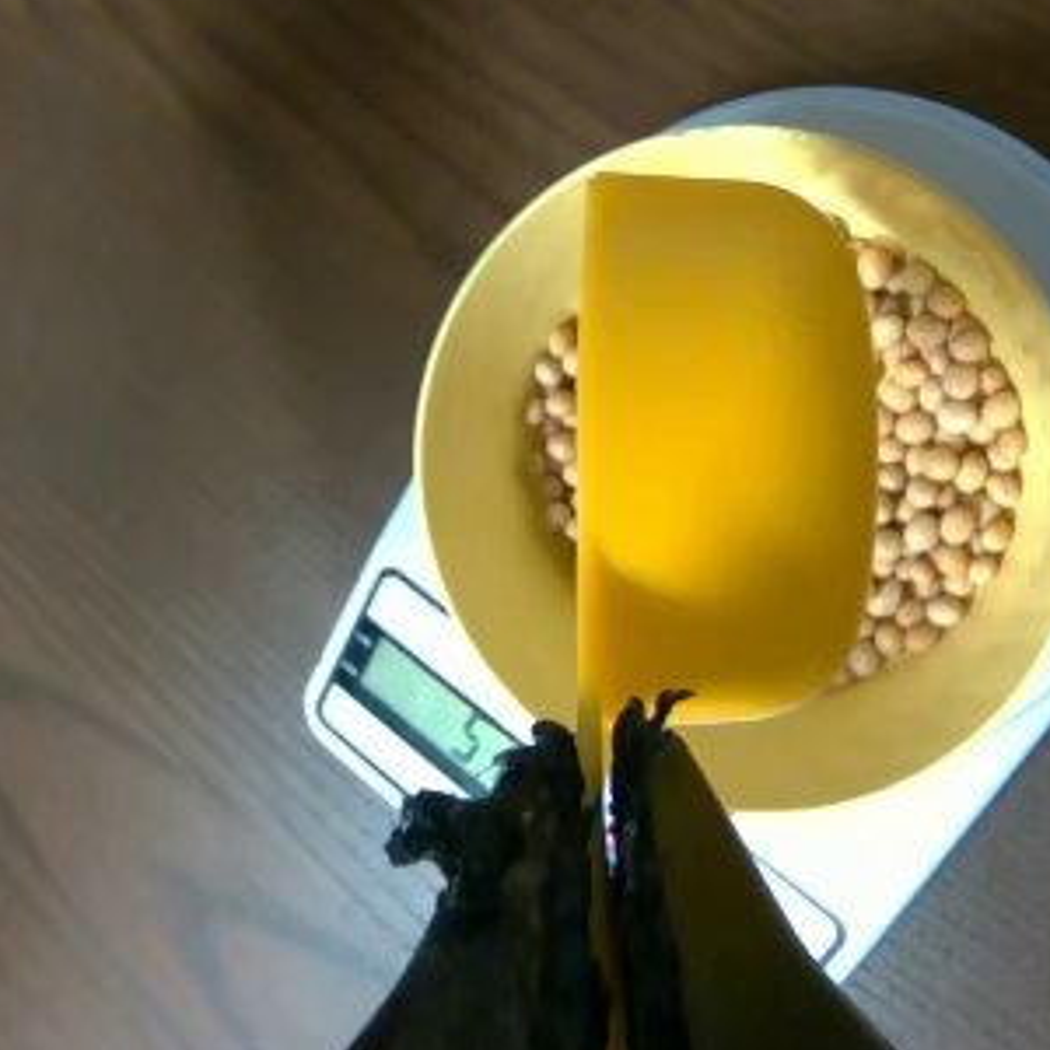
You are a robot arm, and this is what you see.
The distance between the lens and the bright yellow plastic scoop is 11.3 cm.
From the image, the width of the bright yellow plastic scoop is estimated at 3.1 cm.
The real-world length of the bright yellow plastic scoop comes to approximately 5.7 cm.
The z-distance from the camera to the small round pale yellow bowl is 20.6 cm.
